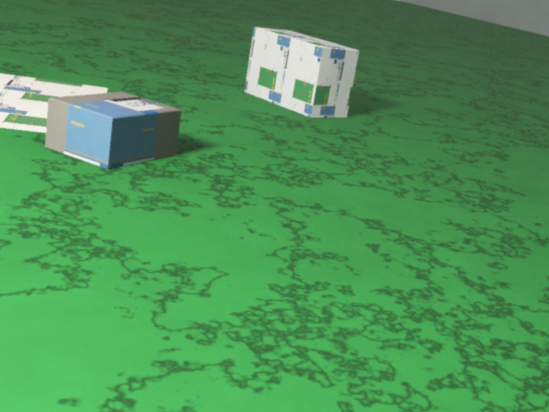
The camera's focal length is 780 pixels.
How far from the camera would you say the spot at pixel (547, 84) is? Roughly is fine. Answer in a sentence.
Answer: Measured from the camera, the spot at pixel (547, 84) is 65 inches away.
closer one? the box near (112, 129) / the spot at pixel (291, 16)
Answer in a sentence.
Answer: Looking at the box near (112, 129) and the spot at pixel (291, 16), the camera sits closer to the box near (112, 129).
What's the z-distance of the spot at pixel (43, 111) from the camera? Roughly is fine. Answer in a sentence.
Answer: Measured from the camera, the spot at pixel (43, 111) is 27 inches away.
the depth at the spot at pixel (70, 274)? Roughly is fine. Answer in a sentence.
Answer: The spot at pixel (70, 274) appears at a camera distance of 15 inches.
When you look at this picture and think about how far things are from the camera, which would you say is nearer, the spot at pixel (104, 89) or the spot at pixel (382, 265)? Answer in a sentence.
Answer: Between the spot at pixel (104, 89) and the spot at pixel (382, 265), the one that comes first in depth is the spot at pixel (382, 265).
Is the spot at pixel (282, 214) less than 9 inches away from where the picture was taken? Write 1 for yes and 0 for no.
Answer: 0
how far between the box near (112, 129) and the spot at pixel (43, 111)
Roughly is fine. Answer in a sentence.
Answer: The Euclidean distance from the box near (112, 129) to the spot at pixel (43, 111) measures 6 inches.
